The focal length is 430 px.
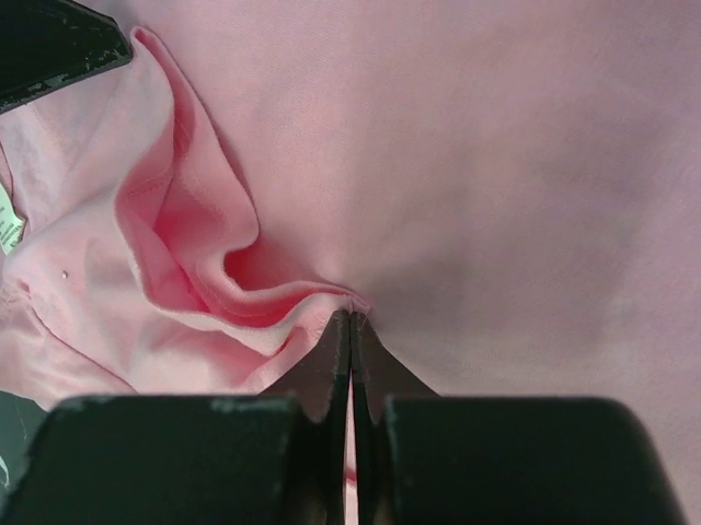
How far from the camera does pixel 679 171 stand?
98 mm

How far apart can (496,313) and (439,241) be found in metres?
0.027

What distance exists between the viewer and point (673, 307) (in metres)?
0.105

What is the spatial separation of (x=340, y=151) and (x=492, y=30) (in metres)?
0.054

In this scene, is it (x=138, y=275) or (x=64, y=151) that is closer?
(x=138, y=275)

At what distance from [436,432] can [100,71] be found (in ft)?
0.572

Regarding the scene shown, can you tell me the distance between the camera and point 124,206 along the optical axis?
162mm

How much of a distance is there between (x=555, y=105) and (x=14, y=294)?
29.3 centimetres

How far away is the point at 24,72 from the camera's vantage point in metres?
0.136

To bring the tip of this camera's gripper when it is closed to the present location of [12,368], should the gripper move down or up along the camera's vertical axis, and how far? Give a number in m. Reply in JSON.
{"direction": "down", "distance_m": 0.047}

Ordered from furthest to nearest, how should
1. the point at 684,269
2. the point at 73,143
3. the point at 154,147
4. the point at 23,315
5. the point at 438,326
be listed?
1. the point at 23,315
2. the point at 73,143
3. the point at 154,147
4. the point at 438,326
5. the point at 684,269

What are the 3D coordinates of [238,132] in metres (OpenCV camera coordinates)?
(-0.042, -0.048, 0.154)

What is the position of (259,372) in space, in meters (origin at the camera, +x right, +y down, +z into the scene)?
(-0.038, 0.041, 0.168)

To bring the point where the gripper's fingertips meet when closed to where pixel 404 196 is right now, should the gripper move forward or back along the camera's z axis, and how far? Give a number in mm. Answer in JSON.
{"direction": "back", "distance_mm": 19}

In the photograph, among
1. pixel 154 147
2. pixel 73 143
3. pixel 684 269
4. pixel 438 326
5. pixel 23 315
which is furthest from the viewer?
pixel 23 315

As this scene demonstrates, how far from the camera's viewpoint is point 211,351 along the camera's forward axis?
0.176 metres

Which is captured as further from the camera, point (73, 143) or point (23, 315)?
point (23, 315)

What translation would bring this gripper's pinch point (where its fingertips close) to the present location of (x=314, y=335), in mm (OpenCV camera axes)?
(-13, 5, 6)

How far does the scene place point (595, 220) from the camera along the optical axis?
108 mm

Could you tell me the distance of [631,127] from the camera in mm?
100

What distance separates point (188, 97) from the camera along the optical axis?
158mm

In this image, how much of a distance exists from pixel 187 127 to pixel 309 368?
0.370 feet

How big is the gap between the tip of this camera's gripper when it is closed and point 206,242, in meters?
0.064

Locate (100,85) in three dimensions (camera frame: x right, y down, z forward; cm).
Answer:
(-10.8, -7.7, 18.0)

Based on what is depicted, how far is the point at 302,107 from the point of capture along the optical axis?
0.456ft

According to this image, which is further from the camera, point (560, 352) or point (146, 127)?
point (146, 127)

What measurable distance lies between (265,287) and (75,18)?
0.364 ft
